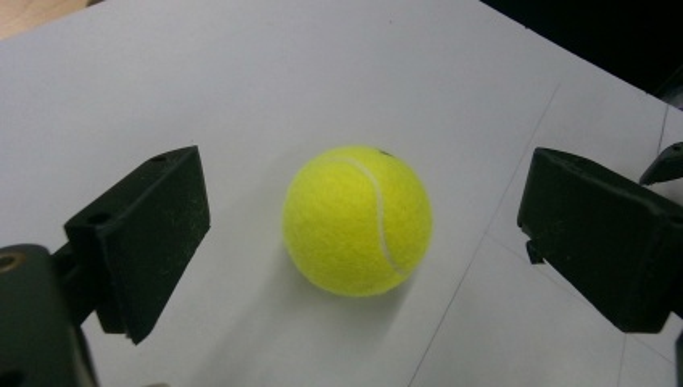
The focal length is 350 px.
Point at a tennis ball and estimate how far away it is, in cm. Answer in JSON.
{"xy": [356, 213], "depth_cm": 12.6}
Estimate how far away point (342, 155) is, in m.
0.141
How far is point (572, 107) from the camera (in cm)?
29.4
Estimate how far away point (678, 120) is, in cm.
31.7
